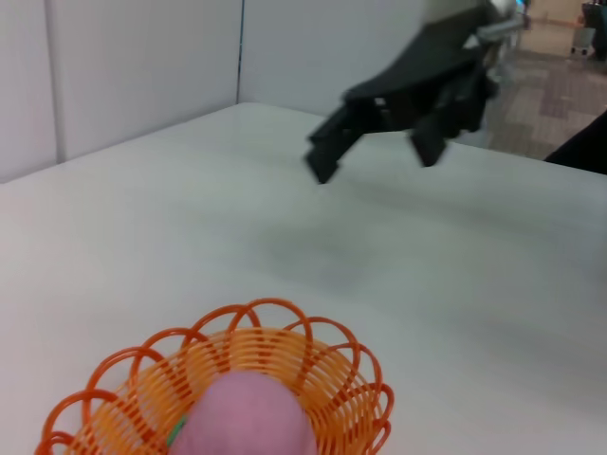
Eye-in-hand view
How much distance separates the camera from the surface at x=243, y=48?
about 0.836 metres
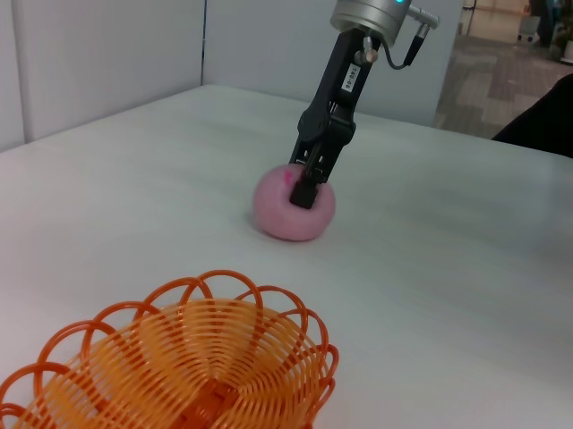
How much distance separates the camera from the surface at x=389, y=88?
about 0.778 metres
